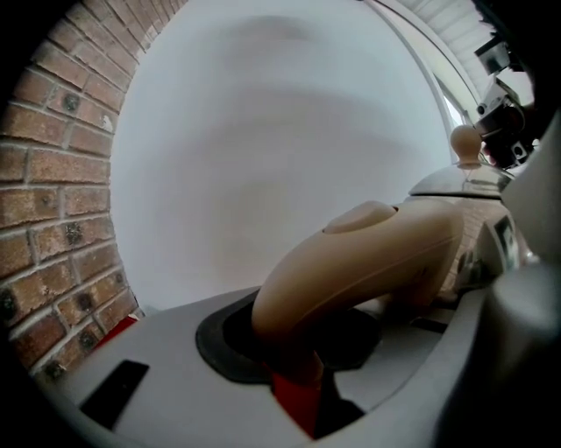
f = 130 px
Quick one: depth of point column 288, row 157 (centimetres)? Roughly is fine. Its depth is about 21cm.
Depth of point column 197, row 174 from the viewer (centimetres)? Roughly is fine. Roughly 19cm.
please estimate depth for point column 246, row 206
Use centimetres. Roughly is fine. Depth: 21cm.
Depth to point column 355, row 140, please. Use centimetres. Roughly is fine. About 22cm.
